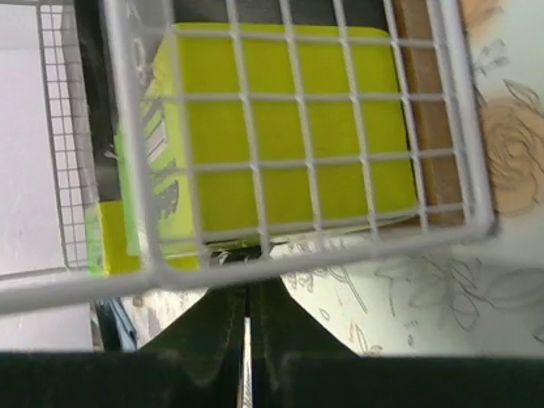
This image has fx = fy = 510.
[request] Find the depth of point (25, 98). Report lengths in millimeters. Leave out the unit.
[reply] 897
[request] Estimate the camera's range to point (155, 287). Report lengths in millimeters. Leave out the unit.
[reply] 89
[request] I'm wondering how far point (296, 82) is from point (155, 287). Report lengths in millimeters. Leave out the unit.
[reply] 51
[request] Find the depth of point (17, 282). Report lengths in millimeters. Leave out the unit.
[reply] 908
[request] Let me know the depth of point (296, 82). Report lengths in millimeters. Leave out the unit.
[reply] 107
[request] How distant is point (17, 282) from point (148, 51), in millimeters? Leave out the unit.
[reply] 938
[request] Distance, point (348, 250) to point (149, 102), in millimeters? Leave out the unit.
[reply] 49
